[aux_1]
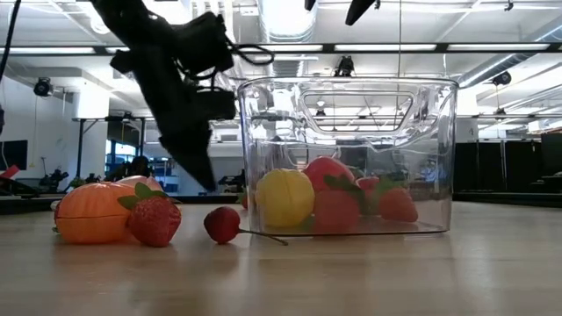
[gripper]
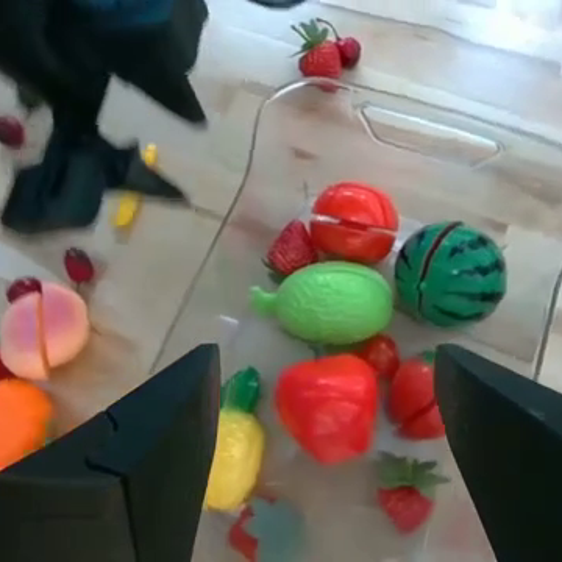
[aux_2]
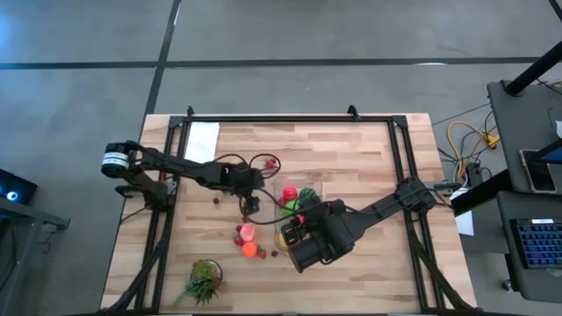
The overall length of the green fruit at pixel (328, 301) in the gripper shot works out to 8.5 cm.
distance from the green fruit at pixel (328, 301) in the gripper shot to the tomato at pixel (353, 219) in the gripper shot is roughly 5.2 cm
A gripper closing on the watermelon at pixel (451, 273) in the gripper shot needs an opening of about 5.9 cm.
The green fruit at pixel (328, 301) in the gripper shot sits 28.3 cm from the camera.
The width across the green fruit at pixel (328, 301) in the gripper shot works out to 4.6 cm.
